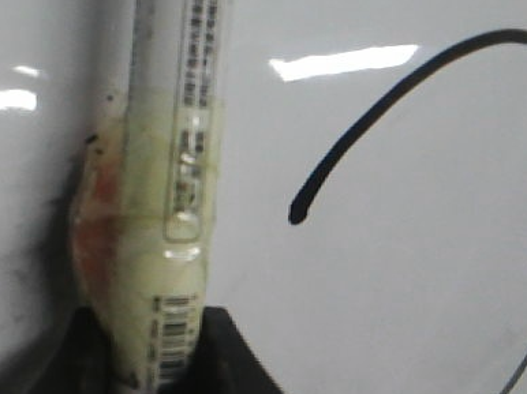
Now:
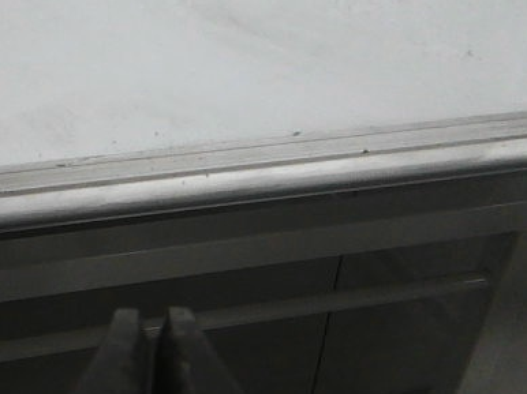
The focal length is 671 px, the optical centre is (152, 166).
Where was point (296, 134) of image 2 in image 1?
out of view
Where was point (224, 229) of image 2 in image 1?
out of view
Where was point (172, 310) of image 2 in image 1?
on the gripper
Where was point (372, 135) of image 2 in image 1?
out of view
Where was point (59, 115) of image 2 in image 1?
out of view
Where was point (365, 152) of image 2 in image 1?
out of view
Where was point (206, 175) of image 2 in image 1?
out of view
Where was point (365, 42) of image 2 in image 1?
out of view
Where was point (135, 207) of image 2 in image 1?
out of view
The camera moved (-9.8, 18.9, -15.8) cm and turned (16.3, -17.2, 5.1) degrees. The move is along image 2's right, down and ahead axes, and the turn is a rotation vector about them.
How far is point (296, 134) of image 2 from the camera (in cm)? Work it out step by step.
Same point in image 1: out of view, so can't triangulate
Depth by eye ≈ 23.9 cm
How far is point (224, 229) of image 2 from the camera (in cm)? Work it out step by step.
Same point in image 1: out of view, so can't triangulate
Depth by eye ≈ 22.7 cm
